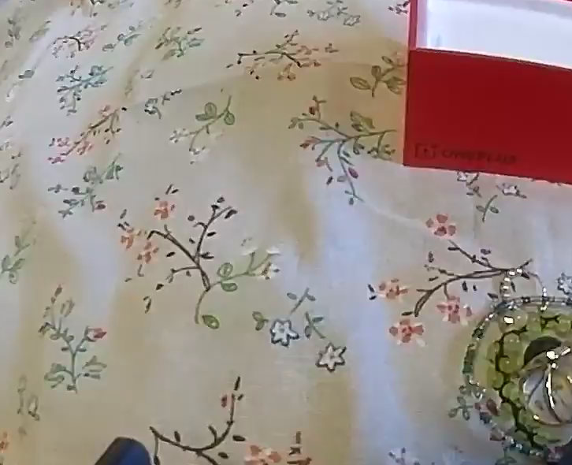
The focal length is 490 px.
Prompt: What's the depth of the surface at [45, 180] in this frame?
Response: about 0.248 m

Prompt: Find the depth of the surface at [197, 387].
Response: about 0.157 m

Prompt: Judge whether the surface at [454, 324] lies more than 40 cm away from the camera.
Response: no

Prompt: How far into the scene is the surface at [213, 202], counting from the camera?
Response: about 0.204 m

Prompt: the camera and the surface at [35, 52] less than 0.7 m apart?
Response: yes

